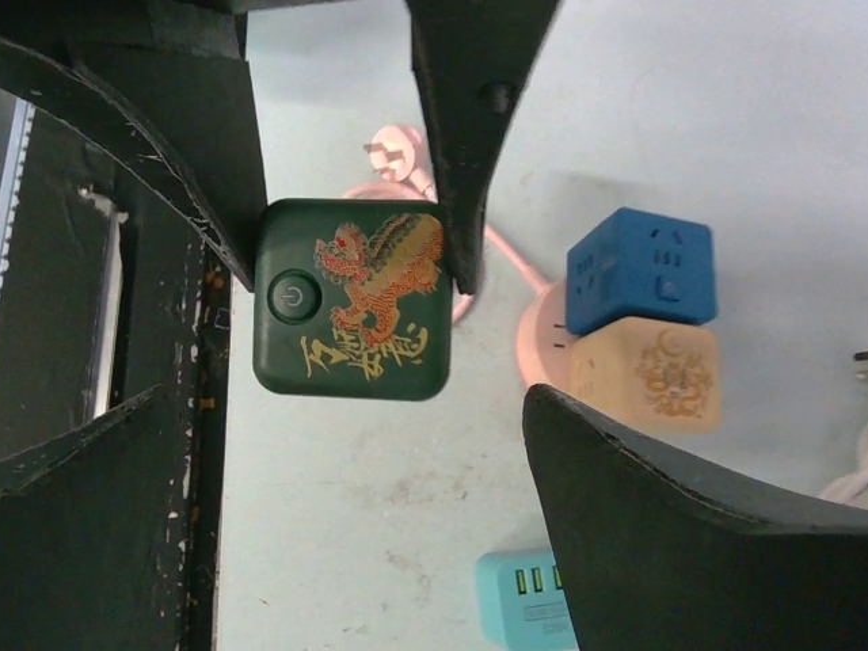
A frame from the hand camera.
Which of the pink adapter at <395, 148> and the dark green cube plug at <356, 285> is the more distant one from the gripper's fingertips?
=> pink adapter
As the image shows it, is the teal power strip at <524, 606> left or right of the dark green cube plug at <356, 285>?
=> right
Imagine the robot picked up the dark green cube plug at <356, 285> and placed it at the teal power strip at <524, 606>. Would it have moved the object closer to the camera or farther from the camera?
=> farther
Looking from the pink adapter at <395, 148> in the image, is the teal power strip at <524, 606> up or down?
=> down
